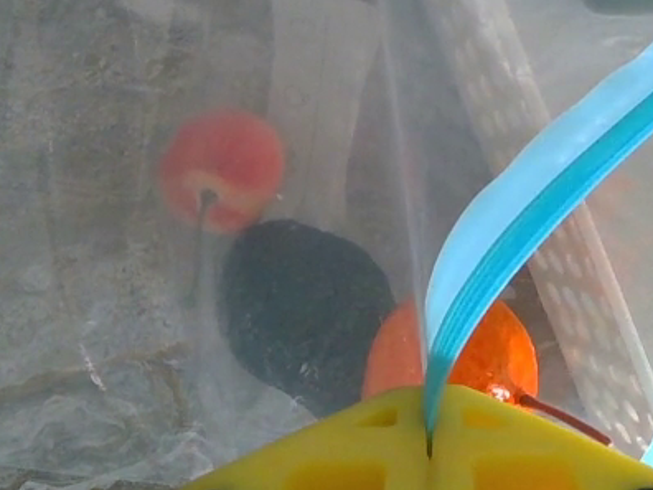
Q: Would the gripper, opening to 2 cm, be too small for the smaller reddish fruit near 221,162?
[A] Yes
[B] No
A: [A] Yes
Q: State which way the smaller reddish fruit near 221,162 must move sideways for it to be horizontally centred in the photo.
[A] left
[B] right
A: [B] right
